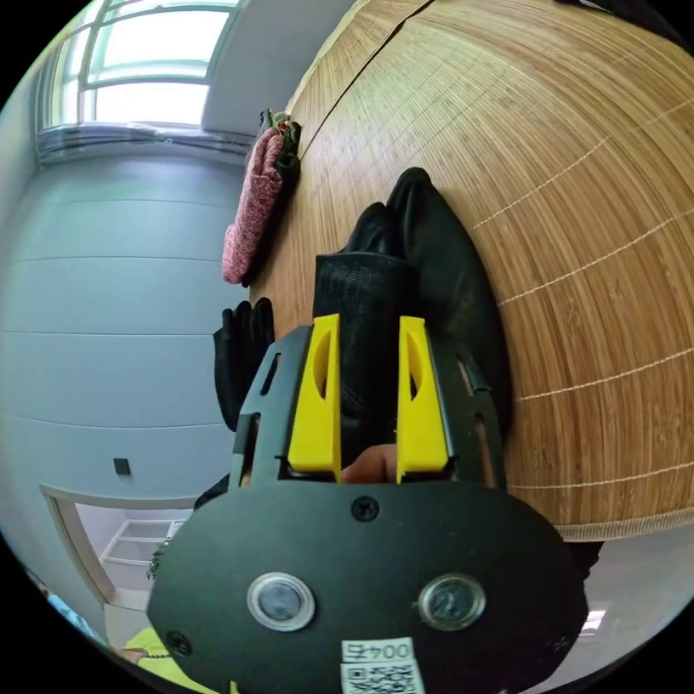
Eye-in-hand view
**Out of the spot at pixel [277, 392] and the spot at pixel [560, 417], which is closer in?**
Weighing the spot at pixel [277, 392] against the spot at pixel [560, 417] for camera distance, the nearer is the spot at pixel [277, 392].

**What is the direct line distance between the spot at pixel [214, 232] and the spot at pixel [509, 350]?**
The actual distance between the spot at pixel [214, 232] and the spot at pixel [509, 350] is close to 77.0 in.

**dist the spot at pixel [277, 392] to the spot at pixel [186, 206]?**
Measured in 3D, the distance from the spot at pixel [277, 392] to the spot at pixel [186, 206] is 83.5 in.

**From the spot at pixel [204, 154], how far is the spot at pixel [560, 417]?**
Between the spot at pixel [204, 154] and the spot at pixel [560, 417], the distance is 101.7 in.

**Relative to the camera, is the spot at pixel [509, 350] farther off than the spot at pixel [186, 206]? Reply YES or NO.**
NO

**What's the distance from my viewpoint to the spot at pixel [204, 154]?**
Measured from the camera, the spot at pixel [204, 154] is 57.3 in away.

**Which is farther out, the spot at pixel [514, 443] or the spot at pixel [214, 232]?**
Measured from the camera, the farther of the spot at pixel [514, 443] and the spot at pixel [214, 232] is the spot at pixel [214, 232].

